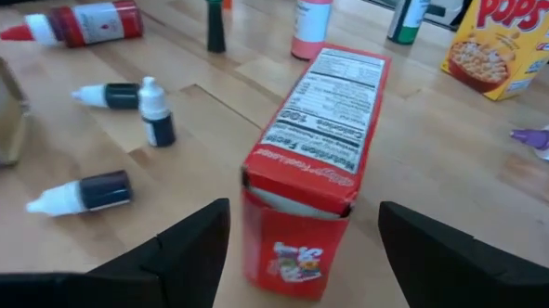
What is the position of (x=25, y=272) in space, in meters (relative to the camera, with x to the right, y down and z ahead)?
(-0.123, 0.058, 0.147)

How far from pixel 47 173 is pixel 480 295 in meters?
0.224

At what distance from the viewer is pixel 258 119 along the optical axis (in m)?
0.244

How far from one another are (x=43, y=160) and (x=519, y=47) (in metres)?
0.384

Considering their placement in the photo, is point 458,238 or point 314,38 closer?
point 458,238

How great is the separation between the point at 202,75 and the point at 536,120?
1.036 ft

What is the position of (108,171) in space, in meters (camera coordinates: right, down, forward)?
(-0.107, 0.011, 0.193)

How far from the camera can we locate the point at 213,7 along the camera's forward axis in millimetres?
293

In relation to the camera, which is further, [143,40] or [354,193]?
[143,40]

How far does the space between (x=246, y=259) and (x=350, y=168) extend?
0.224ft

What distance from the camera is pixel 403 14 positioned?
14.12 inches

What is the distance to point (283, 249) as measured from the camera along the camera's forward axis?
0.117 meters

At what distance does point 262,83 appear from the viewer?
0.285 m

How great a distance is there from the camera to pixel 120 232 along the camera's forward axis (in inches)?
6.37

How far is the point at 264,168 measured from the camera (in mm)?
102

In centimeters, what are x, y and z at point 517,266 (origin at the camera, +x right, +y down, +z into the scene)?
(5.0, 2.3, 6.0)

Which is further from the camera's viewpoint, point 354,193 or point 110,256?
point 110,256

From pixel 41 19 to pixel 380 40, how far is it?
366mm

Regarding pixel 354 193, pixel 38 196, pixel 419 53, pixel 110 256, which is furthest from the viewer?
pixel 419 53

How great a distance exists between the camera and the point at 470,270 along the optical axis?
0.203 ft

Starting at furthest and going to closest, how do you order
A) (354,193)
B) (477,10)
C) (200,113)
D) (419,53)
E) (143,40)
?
(419,53) → (143,40) → (477,10) → (200,113) → (354,193)

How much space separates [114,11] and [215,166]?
21.7 centimetres

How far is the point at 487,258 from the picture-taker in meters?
0.063
